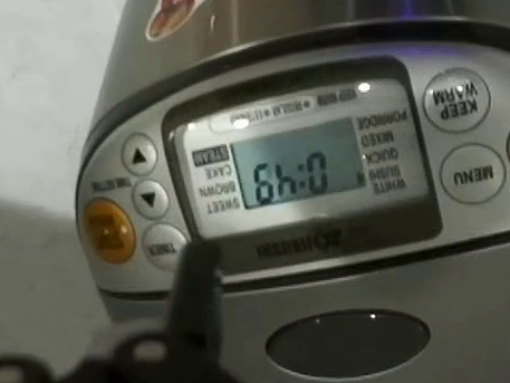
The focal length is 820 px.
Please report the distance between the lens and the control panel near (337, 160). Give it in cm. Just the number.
26.7
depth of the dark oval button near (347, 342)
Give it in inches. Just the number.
11.4
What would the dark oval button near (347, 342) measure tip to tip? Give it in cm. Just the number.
5.7
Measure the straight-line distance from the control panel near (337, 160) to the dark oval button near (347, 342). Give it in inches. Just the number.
2.6
